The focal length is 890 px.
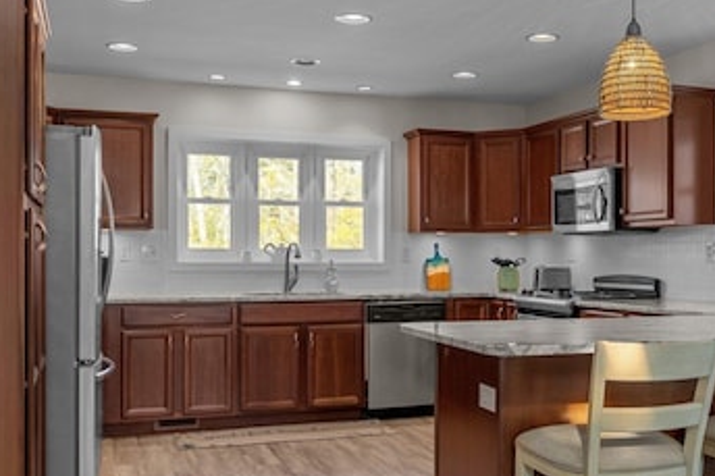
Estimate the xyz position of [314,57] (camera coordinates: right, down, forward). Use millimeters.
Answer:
(-253, -1105, 5501)

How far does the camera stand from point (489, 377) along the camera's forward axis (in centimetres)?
289

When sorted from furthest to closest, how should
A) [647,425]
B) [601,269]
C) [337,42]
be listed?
1. [601,269]
2. [337,42]
3. [647,425]

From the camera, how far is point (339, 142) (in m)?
6.76

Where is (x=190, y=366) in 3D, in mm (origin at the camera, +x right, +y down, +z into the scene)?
(-1049, 817, 5729)

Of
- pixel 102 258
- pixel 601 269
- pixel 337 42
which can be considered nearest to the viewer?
pixel 102 258

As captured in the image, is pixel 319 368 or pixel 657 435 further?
pixel 319 368

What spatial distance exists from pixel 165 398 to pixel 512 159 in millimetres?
3030

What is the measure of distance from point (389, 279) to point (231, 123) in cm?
166

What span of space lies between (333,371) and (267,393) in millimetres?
461

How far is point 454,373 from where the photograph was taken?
3171mm

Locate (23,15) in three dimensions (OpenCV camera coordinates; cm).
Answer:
(-105, -70, 293)

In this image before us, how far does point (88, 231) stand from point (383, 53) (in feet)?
7.59

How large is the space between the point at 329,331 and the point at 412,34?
2112mm

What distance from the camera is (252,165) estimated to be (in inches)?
263

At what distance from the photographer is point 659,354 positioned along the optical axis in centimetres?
241

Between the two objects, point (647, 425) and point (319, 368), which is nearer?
point (647, 425)

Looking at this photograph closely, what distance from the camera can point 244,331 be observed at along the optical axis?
584cm

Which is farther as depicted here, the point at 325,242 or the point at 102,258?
the point at 325,242

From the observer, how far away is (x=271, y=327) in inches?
232

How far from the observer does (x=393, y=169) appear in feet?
22.6

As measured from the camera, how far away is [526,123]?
7.15 metres

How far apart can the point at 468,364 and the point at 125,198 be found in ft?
11.9
